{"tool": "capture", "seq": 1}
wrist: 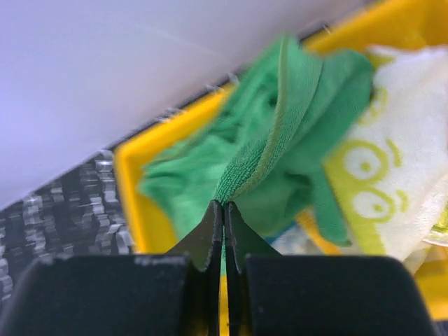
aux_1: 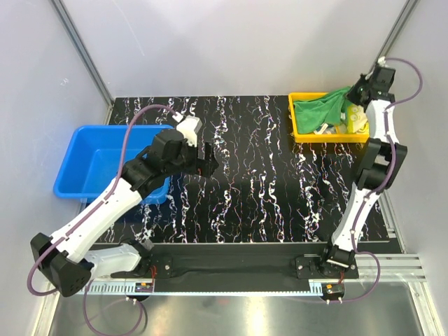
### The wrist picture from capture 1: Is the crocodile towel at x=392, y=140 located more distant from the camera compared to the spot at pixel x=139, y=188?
No

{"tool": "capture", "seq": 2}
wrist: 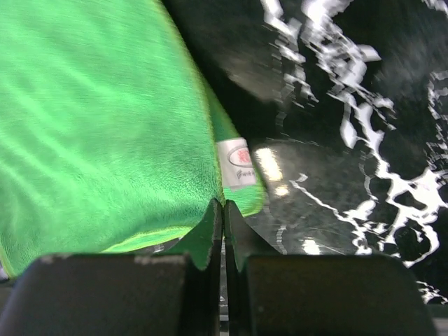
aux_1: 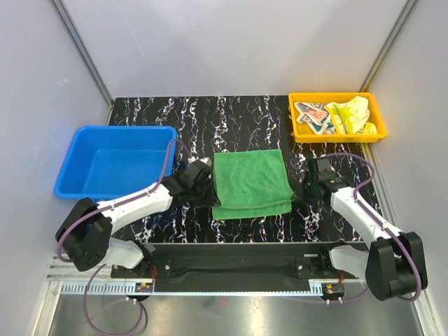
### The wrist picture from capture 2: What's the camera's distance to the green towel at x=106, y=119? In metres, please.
0.202

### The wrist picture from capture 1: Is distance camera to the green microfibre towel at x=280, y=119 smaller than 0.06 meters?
No

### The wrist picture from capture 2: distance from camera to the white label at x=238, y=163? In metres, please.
0.172

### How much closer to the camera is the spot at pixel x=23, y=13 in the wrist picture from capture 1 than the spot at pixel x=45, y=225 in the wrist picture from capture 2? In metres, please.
0.088

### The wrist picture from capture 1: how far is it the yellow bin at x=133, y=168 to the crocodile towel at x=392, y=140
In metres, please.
0.283

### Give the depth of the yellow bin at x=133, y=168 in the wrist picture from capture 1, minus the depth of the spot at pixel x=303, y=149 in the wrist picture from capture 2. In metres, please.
0.180

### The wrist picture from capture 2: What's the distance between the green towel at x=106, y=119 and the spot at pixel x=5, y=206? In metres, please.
0.175

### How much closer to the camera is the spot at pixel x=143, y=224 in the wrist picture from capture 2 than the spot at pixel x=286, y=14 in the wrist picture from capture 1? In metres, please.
0.044

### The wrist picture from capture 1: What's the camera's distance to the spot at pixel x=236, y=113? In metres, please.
0.274

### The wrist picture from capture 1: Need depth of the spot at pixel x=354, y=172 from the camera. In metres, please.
0.206

